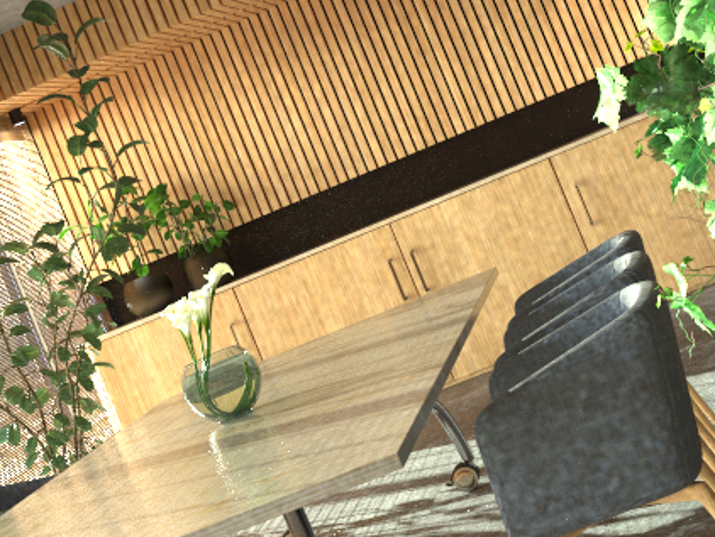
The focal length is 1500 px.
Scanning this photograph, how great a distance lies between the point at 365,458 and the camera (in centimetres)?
360

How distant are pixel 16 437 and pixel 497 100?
435 cm

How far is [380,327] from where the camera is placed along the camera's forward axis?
669 centimetres

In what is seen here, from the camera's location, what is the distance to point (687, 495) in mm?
4303

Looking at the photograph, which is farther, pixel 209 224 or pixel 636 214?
pixel 209 224

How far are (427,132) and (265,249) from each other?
159 centimetres

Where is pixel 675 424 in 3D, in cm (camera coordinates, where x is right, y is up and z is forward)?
(88, -43, 419)

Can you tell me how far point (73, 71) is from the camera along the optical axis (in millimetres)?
8892

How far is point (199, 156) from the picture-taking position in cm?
1145

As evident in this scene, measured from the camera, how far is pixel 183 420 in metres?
6.23

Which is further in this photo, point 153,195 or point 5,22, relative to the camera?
point 153,195

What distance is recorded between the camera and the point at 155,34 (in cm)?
1027

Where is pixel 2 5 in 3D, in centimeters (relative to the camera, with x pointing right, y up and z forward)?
(-227, 168, 954)

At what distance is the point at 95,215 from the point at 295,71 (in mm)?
1921

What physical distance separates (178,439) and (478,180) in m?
5.60

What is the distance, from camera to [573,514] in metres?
4.23

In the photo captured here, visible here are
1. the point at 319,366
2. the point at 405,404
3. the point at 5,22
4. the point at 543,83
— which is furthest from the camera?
the point at 543,83

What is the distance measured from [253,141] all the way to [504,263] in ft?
7.21

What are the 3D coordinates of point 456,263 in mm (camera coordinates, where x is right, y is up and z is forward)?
(701, 39, 10641)

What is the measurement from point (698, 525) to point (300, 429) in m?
1.59

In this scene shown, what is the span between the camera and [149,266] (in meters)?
11.8

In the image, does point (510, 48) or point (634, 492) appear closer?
point (634, 492)

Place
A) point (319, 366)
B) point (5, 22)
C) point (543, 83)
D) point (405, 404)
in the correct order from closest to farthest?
point (405, 404) → point (319, 366) → point (5, 22) → point (543, 83)
